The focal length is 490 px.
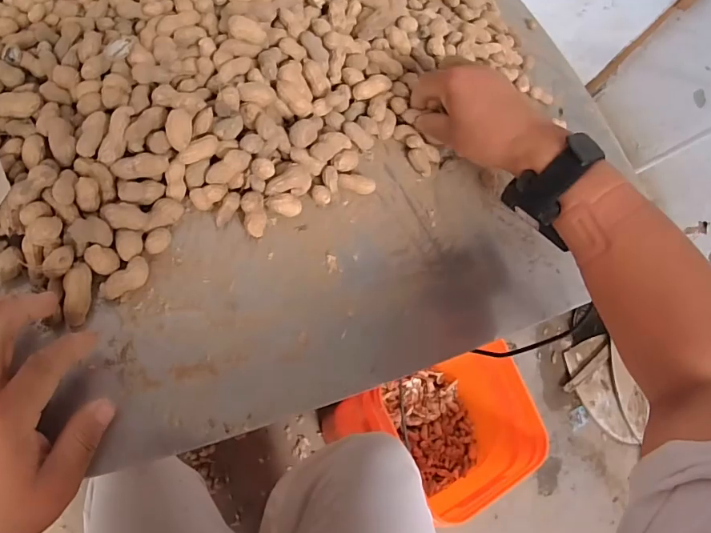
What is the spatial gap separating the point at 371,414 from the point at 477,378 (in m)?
0.322

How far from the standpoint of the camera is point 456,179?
0.417 m

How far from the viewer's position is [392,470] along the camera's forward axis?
574mm

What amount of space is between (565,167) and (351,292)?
16.7 centimetres

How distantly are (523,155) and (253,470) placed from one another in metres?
0.900

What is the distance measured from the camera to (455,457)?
39.77 inches

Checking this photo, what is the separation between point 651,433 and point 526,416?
668 mm

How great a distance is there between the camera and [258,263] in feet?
1.069

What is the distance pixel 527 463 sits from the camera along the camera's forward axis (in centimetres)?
88.4

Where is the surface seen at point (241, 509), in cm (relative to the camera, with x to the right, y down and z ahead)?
(-23.5, 51.1, 92.1)

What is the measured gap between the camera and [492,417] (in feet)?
3.251

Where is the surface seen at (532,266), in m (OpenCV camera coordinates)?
(0.154, -0.002, 0.409)

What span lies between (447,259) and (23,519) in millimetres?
338

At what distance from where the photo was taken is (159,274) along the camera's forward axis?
30.1 cm

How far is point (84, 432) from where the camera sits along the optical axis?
216 mm

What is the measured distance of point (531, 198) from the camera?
1.036ft

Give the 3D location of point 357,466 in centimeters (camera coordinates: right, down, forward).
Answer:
(0.5, 25.0, 57.9)
